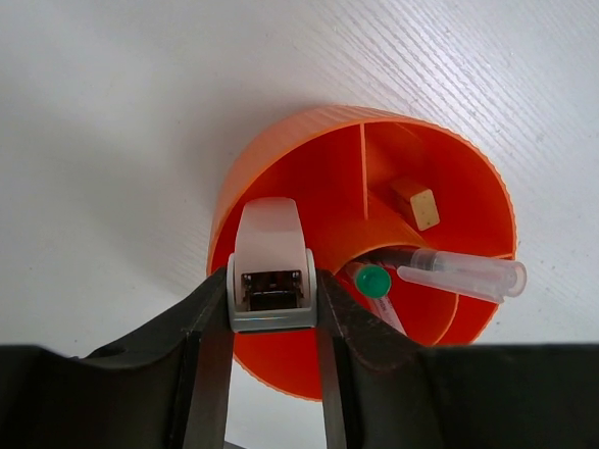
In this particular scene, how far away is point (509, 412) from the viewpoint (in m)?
0.03

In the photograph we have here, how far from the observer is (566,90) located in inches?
10.48

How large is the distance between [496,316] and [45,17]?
36.8 cm

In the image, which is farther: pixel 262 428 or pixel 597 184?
pixel 262 428

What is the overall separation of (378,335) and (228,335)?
2.12 inches

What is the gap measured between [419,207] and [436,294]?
5.3 cm

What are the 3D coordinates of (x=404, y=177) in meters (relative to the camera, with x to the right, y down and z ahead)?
(0.062, -0.028, 0.236)

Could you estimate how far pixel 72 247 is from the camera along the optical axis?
0.25 metres

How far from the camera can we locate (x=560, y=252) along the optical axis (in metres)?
0.32

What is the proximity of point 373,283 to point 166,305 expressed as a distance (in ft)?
0.58

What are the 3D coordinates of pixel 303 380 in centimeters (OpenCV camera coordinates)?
(0.2, 8.4, 21.3)

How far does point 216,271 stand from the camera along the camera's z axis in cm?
13.5

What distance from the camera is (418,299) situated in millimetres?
186

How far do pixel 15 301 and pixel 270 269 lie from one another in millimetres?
223

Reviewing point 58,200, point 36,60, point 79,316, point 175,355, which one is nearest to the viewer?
point 175,355

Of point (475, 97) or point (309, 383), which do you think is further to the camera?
point (475, 97)

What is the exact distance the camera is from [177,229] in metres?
0.26

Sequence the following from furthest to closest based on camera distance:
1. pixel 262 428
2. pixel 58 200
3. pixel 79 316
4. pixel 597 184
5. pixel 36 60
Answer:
pixel 262 428 → pixel 597 184 → pixel 79 316 → pixel 58 200 → pixel 36 60

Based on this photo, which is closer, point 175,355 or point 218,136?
point 175,355

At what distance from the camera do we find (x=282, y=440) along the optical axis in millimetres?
341

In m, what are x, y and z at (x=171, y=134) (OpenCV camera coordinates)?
(-0.075, -0.053, 0.235)

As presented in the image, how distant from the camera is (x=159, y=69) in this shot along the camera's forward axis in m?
0.22

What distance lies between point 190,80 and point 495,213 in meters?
0.18
